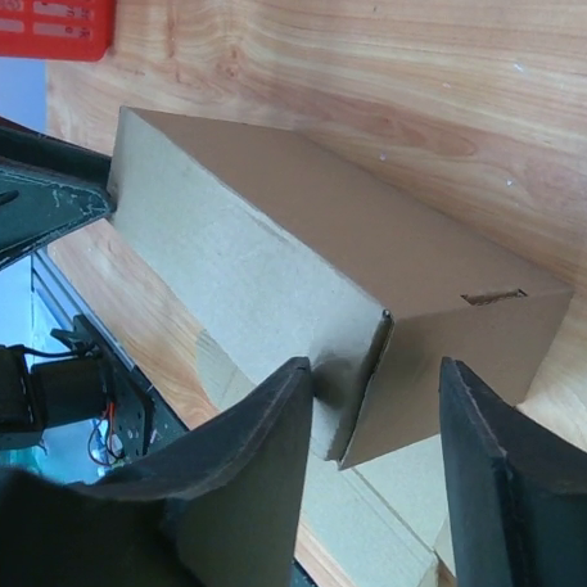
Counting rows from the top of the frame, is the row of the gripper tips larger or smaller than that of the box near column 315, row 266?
larger
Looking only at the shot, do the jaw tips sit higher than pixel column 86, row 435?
yep
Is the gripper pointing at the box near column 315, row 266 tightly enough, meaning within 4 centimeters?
yep
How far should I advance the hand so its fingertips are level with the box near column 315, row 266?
1.9 centimeters
